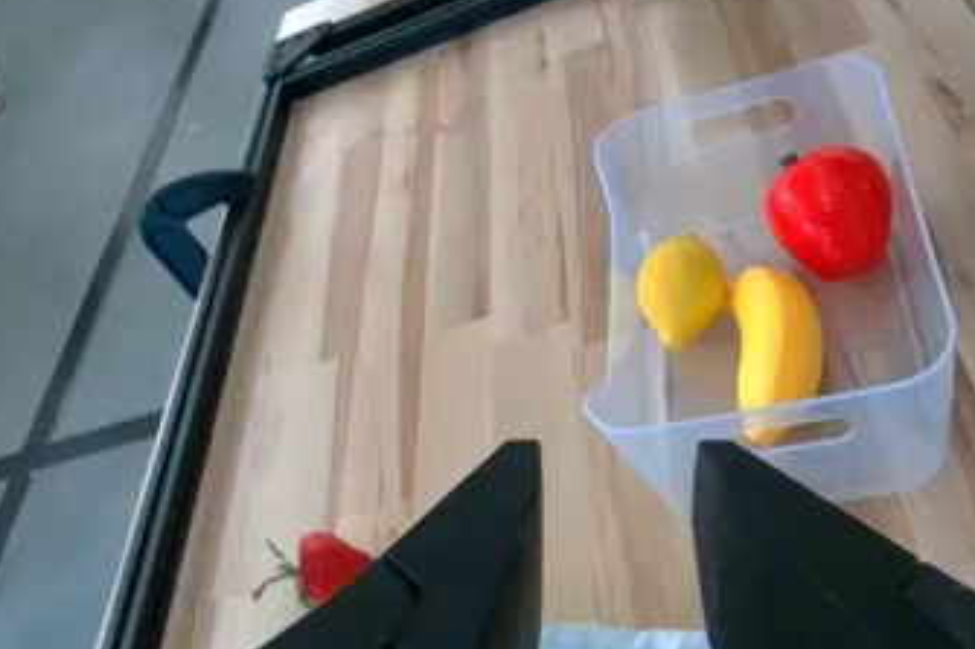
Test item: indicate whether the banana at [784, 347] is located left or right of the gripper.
Right

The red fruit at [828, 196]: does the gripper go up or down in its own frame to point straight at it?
Down

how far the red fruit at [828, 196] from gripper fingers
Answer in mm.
355 millimeters

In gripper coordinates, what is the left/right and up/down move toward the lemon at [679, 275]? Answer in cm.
Right: 5.3 centimeters, down: 8.1 centimeters

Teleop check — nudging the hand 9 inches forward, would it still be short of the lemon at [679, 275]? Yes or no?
Yes

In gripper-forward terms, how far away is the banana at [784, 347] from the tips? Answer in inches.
11.6 inches

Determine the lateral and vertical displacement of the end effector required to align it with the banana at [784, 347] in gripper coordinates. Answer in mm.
Right: 94 millimeters, down: 97 millimeters

